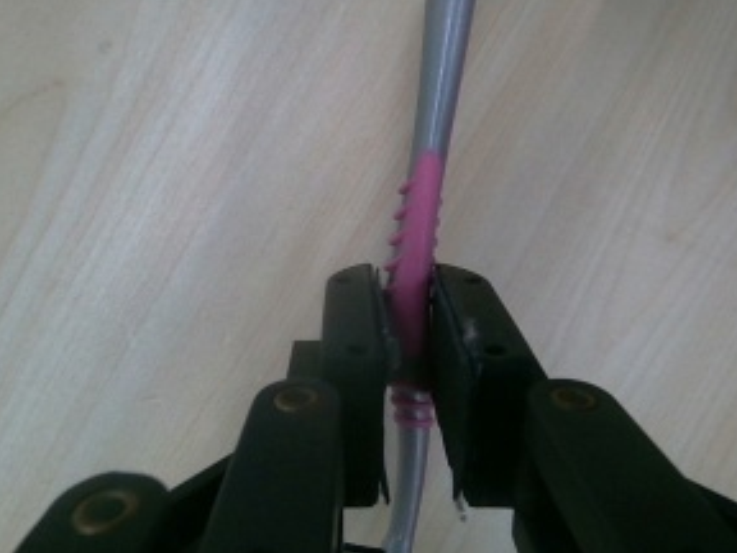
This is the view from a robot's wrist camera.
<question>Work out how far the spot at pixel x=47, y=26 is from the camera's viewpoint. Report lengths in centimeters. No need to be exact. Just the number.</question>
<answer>14</answer>
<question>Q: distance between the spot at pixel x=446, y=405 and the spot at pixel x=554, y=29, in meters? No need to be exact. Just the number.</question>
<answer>0.12</answer>
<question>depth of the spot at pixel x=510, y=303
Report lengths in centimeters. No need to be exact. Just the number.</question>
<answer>16</answer>
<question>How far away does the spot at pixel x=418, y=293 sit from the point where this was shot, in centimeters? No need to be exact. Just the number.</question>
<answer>10</answer>
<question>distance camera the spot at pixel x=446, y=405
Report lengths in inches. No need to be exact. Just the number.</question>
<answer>4</answer>
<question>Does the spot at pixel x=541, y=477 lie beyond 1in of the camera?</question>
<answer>Yes.</answer>
